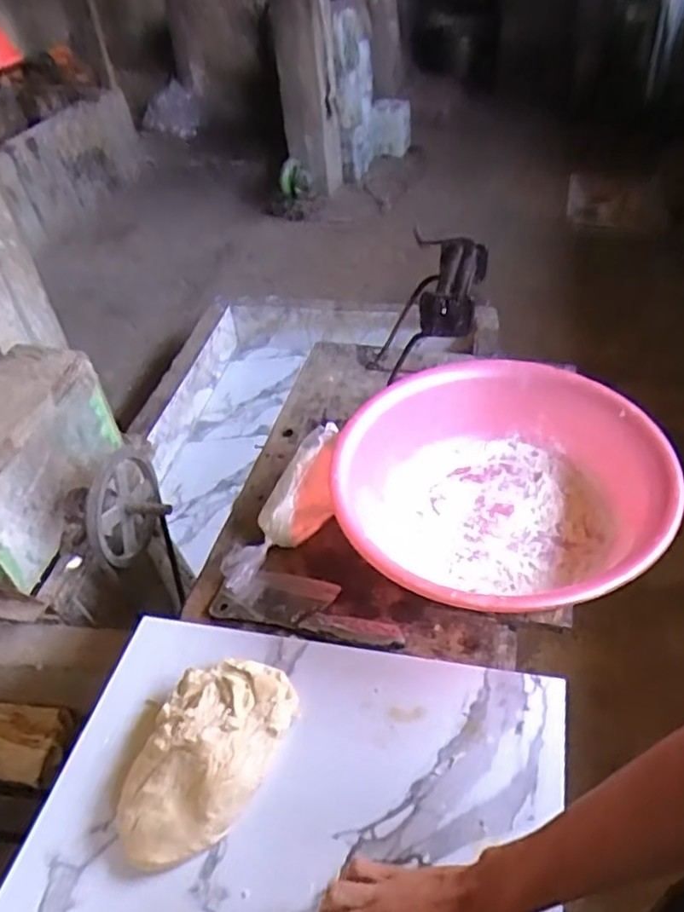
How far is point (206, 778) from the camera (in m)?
0.617
